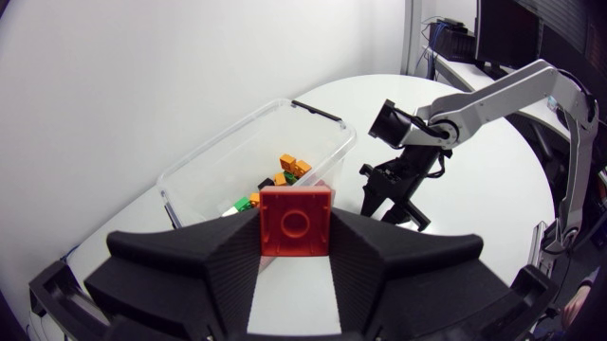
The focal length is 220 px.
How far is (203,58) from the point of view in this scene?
487 millimetres

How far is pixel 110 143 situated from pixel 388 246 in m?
0.612

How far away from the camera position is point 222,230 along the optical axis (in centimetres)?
6.4

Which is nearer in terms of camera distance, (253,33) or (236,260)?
(236,260)

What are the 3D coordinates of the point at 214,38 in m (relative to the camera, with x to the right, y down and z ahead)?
(-0.210, -0.306, 0.479)

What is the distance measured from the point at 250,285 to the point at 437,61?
1.451 m

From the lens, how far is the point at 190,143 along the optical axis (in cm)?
57.8

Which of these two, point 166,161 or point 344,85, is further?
point 344,85

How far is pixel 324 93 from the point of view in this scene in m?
0.766

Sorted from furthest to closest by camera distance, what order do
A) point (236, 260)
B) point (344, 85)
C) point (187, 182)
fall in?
point (344, 85)
point (187, 182)
point (236, 260)

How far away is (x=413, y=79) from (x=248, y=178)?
2.666 ft

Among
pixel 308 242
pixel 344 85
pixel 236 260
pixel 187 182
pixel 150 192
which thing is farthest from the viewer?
pixel 344 85

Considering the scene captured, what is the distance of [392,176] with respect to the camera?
28.5cm

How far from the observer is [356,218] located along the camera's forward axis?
0.269ft

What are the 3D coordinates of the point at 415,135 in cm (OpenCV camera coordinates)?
(17.0, -2.6, 26.7)

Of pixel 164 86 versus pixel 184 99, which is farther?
pixel 184 99

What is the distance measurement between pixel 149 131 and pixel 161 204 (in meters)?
0.196

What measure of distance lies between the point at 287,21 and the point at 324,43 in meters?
0.202

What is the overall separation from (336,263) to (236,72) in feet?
1.962

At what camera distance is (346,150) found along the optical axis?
29.6 centimetres

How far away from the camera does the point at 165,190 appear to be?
281mm

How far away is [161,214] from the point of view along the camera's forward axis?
17.96 inches

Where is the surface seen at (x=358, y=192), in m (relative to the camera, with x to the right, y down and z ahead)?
(0.137, 0.082, 0.440)
